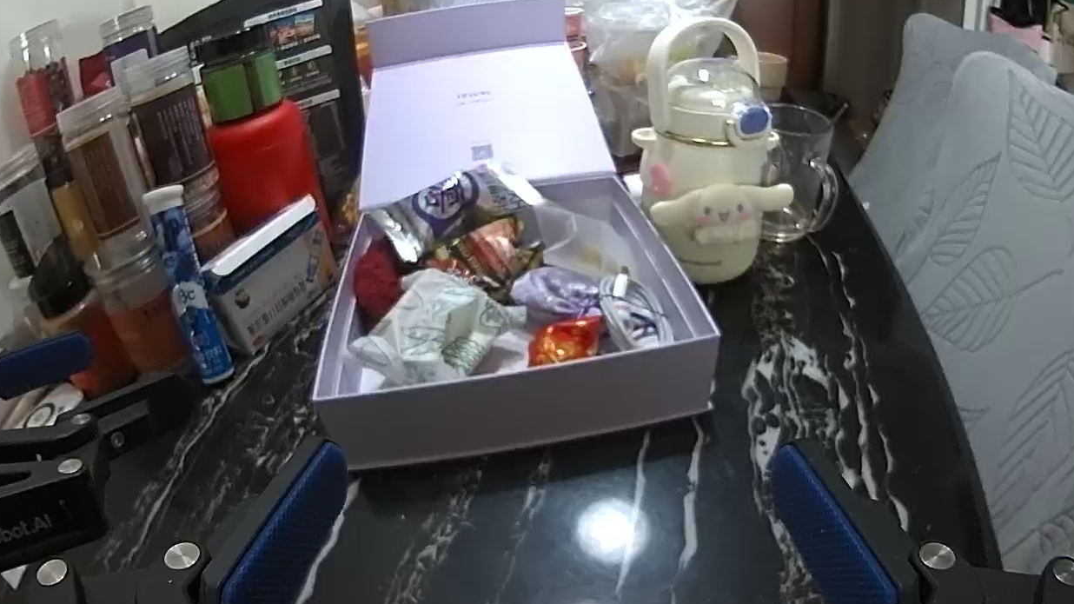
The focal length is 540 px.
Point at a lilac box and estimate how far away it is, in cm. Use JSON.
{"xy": [511, 418], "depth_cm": 28.2}
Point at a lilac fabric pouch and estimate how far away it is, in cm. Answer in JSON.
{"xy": [563, 292], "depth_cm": 36.0}
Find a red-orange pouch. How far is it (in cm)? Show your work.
Location: (567, 342)
Edges: (528, 349), (602, 332)
Apparent span = √((602 - 528)² + (349 - 332)²) = 76 px
Physical span ≈ 4.8 cm
Distance = focal length × physical span / apparent span = 540 × 4.8 / 76 = 34.1 cm
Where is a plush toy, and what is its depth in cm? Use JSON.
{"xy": [712, 213], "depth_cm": 34.6}
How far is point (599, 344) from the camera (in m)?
0.352
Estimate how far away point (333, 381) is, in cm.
28.7
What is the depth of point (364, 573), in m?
0.230
